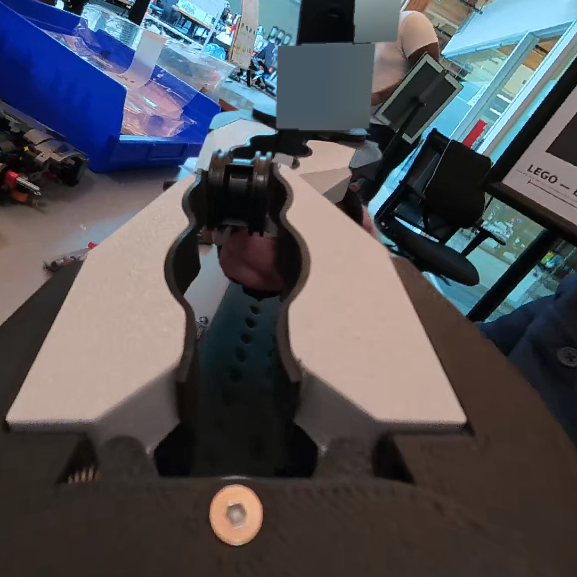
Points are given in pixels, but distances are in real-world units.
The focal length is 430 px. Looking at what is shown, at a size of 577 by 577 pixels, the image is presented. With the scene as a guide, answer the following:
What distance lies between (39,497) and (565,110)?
2.608ft

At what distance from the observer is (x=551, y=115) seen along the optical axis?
66.3 cm

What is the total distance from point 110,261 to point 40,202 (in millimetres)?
312

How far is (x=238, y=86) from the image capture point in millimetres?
2269

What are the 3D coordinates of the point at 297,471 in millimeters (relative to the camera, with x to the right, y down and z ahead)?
(1, 95, 258)

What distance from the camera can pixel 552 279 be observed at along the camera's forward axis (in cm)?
430.8

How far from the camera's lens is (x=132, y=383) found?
69mm

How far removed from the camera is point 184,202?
10.8 centimetres

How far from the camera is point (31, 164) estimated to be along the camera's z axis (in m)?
0.311

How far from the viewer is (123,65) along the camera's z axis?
0.575m

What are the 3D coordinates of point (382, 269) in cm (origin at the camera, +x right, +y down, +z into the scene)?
(1.9, -0.5, 9.4)

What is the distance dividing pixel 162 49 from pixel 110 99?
0.227m

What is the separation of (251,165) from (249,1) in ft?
7.669

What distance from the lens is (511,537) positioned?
60 mm

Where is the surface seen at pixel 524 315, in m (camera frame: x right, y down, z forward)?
(0.194, 0.015, 0.400)

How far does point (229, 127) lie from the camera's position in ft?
0.695
